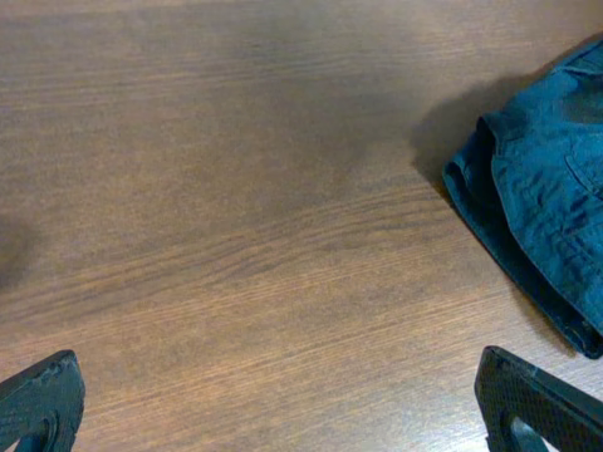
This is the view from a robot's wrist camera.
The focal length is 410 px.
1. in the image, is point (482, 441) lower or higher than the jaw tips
lower
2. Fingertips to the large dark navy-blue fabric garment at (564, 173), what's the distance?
37 cm
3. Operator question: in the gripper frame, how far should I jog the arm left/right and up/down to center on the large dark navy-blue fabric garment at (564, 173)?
right by 25 cm / down by 4 cm
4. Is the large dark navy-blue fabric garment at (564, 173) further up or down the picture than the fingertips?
up
